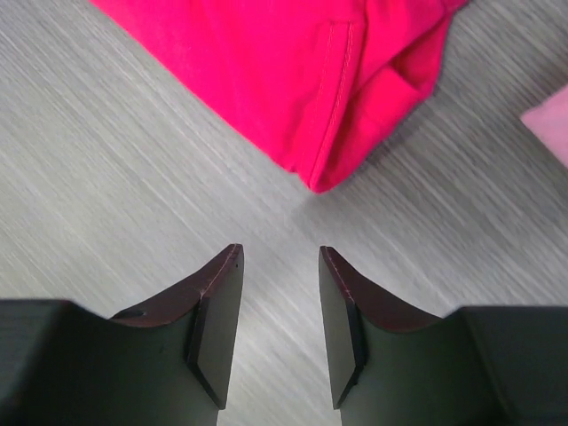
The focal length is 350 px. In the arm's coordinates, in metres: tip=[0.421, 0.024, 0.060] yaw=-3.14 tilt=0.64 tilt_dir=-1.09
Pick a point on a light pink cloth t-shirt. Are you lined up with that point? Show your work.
Light pink cloth t-shirt: pixel (547, 120)
Where the gripper would land if lowered vertically: (306, 222)
Gap right in the picture: about 0.094 m
Gap up in the picture: about 0.058 m
Picture right, in the arm's axes = (cos(yaw), sin(yaw)) = (cos(-3.14), sin(-3.14)) = (-1.000, -0.002)
Picture up, in the arm's axes = (-sin(yaw), cos(yaw)) = (0.002, -1.000)
Move = gap right * picture right + gap up * picture up = 0.094 * (-1.000, -0.002) + 0.058 * (0.002, -1.000) = (-0.094, -0.058) m
New position = tip + move = (0.421, 0.024) + (-0.094, -0.058) = (0.327, -0.034) m
Distance to move = sqrt((-0.094)^2 + (-0.058)^2) = 0.110 m
Lined up (within 0.02 m)? 0.110 >= 0.02, so no
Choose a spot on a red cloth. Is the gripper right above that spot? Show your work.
Red cloth: pixel (316, 79)
Where the gripper would land if lowered vertically: (306, 222)
Gap right in the picture: about 0.006 m
Gap up in the picture: about 0.072 m
Picture right, in the arm's axes = (cos(yaw), sin(yaw)) = (cos(-3.14), sin(-3.14)) = (-1.000, -0.002)
Picture up, in the arm's axes = (-sin(yaw), cos(yaw)) = (0.002, -1.000)
Move = gap right * picture right + gap up * picture up = 0.006 * (-1.000, -0.002) + 0.072 * (0.002, -1.000) = (-0.006, -0.072) m
New position = tip + move = (0.421, 0.024) + (-0.006, -0.072) = (0.415, -0.048) m
Distance to move = sqrt((-0.006)^2 + (-0.072)^2) = 0.072 m
Lined up (within 0.02 m)? 0.072 >= 0.02, so no
